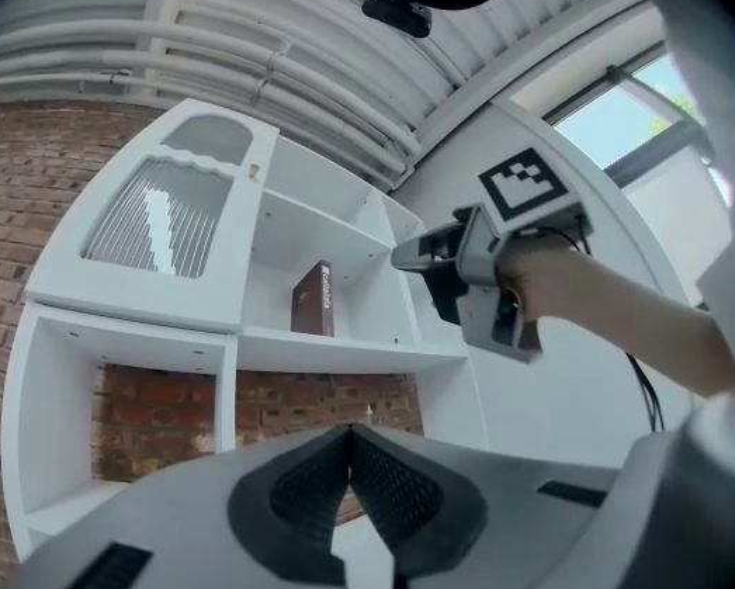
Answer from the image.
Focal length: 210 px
Are the camera and the surface at (489, 142) separated by more than 0.57 m? Reply YES or NO.
Answer:
YES
depth from camera for the surface at (196, 409)
Answer:
0.351 m or so.
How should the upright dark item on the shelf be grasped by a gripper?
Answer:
Pinch it gently across its spine.
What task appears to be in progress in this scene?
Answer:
Handling items at a shelving unit with hand-held grippers.
Report the depth value at the book located at (312, 301).
Answer:
I'd say 0.509 m.
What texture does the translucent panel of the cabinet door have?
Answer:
Vertical ribbing.
